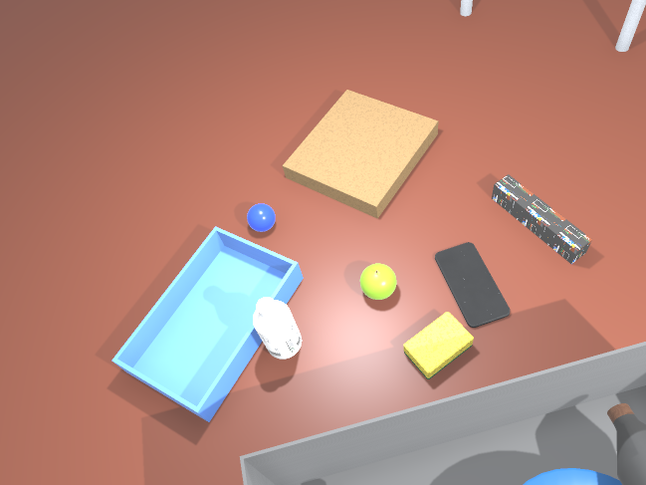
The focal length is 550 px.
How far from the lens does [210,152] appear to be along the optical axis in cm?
126.0

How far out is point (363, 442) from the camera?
728 mm

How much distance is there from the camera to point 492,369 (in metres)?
0.894

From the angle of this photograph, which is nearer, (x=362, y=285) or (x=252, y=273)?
(x=362, y=285)

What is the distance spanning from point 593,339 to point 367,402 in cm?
38.7

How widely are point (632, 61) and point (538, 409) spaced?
864 mm

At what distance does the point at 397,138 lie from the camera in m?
1.146

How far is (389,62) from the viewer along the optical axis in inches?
52.83

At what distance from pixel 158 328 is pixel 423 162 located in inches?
24.62

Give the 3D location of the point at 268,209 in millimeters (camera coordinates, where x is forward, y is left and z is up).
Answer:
(1082, 108, 65)

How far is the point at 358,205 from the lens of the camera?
1095mm

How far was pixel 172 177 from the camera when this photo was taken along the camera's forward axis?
1234 millimetres

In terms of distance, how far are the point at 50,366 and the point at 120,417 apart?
0.188 metres

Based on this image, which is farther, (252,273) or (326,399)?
(252,273)

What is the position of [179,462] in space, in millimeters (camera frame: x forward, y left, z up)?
(885, 232, -356)

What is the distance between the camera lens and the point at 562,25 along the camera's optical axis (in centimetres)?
132.6
